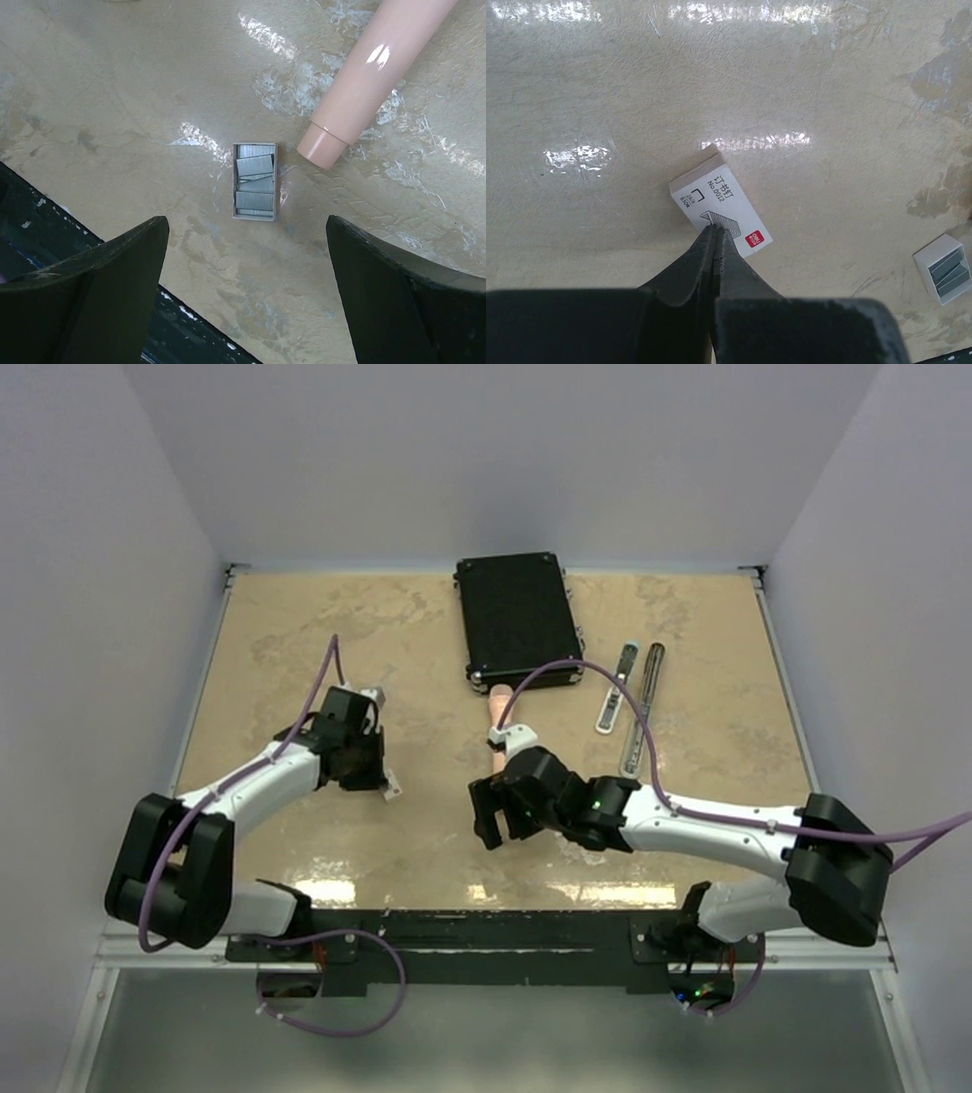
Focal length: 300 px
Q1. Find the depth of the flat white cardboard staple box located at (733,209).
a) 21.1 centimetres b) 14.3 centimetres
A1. b

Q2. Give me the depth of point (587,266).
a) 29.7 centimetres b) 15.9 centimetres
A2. b

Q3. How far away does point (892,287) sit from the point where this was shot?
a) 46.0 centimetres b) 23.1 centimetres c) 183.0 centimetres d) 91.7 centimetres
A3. b

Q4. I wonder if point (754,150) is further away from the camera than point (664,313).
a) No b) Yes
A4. b

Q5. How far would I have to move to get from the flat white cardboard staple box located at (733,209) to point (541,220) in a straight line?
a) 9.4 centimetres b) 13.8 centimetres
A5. a

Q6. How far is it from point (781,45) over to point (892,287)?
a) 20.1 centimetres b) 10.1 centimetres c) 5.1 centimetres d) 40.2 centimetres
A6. a

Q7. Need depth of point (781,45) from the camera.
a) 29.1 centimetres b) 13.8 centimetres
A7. b

